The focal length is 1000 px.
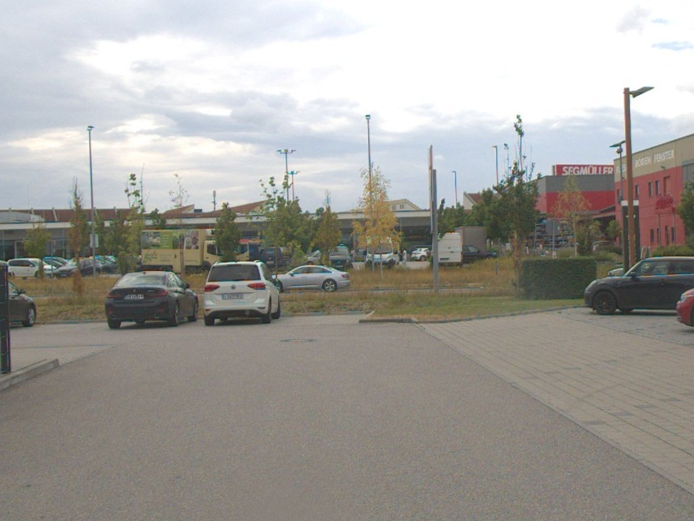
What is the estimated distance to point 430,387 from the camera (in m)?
11.9

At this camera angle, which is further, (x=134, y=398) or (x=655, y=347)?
(x=655, y=347)

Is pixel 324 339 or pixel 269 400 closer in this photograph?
pixel 269 400

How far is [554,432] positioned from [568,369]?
16.2 feet

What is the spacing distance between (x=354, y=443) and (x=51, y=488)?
8.24 ft

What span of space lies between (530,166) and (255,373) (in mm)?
23321

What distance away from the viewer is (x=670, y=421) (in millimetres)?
9157

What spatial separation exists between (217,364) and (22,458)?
693cm

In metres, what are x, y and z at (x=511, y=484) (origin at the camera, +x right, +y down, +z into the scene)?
(1.12, 1.45, 6.73)

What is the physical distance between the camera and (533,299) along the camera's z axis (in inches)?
1321

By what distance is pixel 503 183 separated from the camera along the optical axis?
1374 inches

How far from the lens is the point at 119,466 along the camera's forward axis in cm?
728

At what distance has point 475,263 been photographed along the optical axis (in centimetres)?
7165

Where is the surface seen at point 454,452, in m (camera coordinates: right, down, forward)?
(0.84, 1.43, 7.75)

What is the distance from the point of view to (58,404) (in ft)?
35.0

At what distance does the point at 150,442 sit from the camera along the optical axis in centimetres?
836

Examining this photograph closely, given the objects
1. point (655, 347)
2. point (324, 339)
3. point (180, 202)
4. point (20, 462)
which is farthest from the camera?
point (180, 202)

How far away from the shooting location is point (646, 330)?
19.6 meters

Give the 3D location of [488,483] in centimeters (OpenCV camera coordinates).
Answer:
(96, 144, 672)

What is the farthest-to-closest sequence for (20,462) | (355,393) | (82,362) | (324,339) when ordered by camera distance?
(324,339) → (82,362) → (355,393) → (20,462)

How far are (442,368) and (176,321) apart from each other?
1414cm

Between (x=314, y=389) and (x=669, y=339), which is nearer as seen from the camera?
(x=314, y=389)

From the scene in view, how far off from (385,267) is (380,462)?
2492 inches
